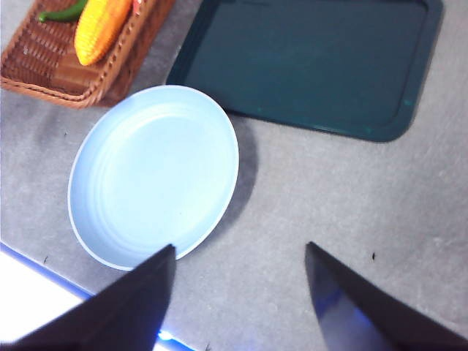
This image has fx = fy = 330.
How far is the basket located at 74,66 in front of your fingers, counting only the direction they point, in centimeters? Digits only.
37

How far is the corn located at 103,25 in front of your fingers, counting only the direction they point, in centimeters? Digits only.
34

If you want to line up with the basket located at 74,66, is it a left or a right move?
left

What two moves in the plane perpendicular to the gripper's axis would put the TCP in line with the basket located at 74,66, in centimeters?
23 left; 5 up

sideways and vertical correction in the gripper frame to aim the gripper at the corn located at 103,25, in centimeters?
17 left; 10 up

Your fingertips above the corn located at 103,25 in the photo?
no

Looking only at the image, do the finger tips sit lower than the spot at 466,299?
no

